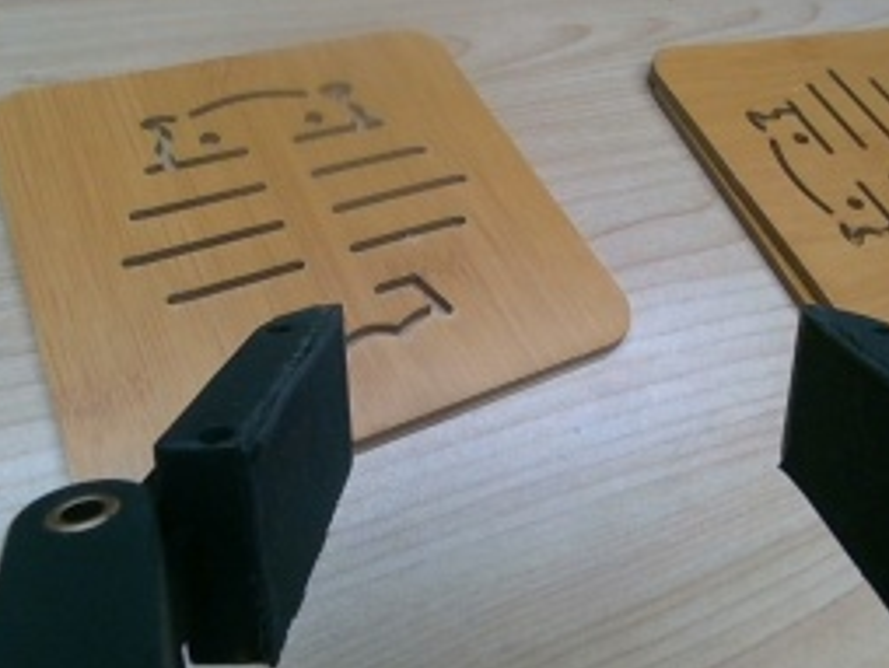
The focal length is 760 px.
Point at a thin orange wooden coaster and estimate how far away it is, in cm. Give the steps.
Location: (243, 187)
Edges: (30, 293), (559, 207)
Apparent span = √((559 - 30)² + (293 - 207)²) = 536 px
Actual span ≈ 14.0 cm
Distance = focal length × actual span / apparent span = 760 × 14.0 / 536 = 19.9 cm
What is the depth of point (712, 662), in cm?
15.9
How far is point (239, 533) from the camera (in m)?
0.069
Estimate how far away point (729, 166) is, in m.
0.245
